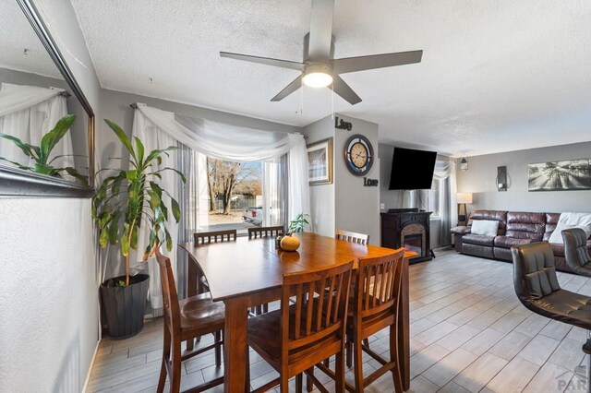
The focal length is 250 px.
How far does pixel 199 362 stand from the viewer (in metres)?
2.04

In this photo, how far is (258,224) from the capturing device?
12.5ft

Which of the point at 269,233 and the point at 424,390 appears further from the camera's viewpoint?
the point at 269,233

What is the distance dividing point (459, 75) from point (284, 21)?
1.78 meters

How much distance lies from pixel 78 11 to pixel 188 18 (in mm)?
677

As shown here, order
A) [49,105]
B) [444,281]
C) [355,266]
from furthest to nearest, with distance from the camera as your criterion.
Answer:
[444,281] > [355,266] > [49,105]

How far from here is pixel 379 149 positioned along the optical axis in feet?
17.6

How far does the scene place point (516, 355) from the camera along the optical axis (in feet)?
6.82

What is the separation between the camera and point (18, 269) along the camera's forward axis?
821 mm

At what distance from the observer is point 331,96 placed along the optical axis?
2.86 m

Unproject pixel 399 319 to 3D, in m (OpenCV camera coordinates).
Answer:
(0.72, 0.86, 1.71)

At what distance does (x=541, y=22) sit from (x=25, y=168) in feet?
9.43

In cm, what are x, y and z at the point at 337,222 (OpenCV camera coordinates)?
(59, 37, 347)

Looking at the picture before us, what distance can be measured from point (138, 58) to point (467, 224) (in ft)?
24.6

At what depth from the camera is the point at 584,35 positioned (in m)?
1.75

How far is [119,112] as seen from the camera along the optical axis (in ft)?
8.87

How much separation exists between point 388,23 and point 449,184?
598 cm

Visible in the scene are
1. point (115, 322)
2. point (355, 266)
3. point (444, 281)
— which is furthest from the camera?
point (444, 281)

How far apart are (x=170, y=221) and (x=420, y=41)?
2932 millimetres

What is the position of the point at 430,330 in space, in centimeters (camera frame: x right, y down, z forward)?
(136, 135, 247)

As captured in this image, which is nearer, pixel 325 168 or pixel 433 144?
pixel 325 168

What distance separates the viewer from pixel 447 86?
2590 mm

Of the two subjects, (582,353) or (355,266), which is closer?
(355,266)
